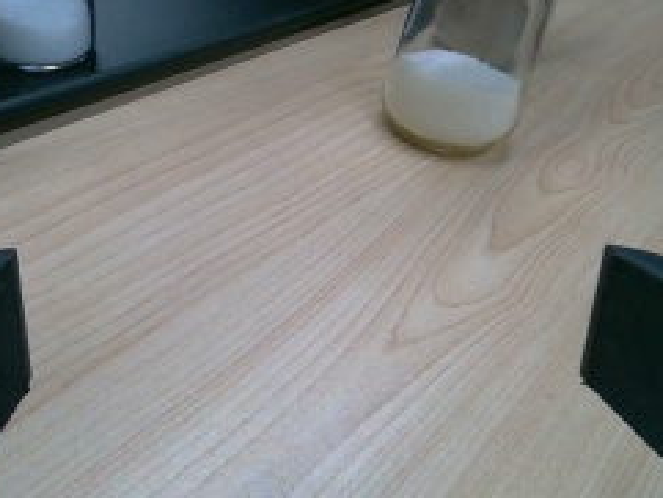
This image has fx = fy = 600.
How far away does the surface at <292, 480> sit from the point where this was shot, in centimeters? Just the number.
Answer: 16.7
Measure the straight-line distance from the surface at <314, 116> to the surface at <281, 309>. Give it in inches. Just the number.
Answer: 6.0
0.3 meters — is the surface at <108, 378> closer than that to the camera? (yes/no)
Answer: Yes
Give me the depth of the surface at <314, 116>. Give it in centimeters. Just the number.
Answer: 33.6
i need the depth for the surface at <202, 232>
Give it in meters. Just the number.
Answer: 0.241
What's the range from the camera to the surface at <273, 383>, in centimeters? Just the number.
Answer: 19.1
